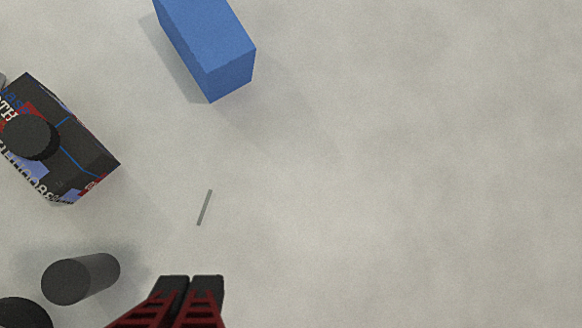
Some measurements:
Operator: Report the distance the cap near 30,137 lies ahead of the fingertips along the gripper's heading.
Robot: approximately 4.9 in
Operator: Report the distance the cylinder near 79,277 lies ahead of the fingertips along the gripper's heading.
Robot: approximately 3.4 in
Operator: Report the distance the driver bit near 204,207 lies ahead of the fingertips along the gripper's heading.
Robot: approximately 6.4 in
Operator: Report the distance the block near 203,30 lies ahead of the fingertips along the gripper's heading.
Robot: approximately 6.6 in
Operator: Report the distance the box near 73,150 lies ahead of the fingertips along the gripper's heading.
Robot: approximately 5.4 in
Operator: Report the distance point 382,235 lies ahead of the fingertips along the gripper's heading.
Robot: approximately 6.7 in
